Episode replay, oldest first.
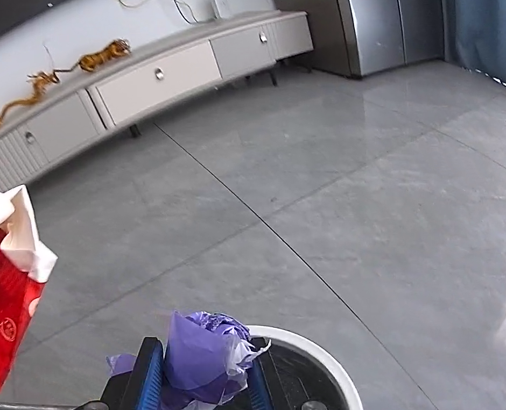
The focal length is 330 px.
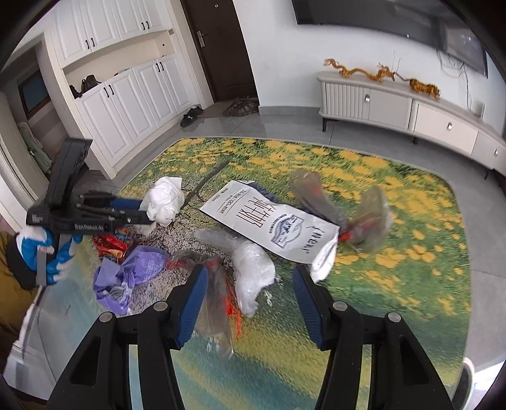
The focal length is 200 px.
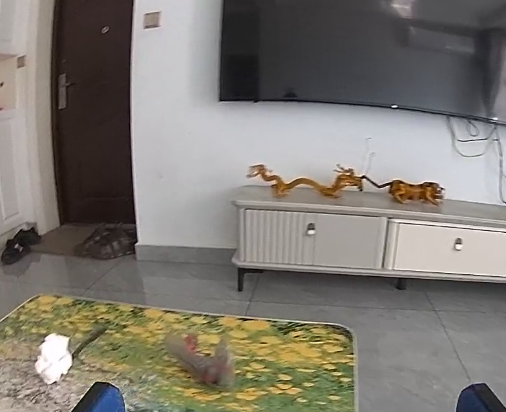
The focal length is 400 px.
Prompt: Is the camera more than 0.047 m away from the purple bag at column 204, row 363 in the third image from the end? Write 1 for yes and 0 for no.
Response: 1

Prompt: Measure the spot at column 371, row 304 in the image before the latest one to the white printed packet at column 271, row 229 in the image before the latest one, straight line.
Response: 0.110 m

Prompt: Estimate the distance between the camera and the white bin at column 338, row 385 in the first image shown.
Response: 0.274 m

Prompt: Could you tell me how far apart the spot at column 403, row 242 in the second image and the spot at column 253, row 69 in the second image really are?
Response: 1.736 m

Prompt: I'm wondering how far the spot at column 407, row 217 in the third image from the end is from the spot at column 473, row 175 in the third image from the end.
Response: 0.342 m

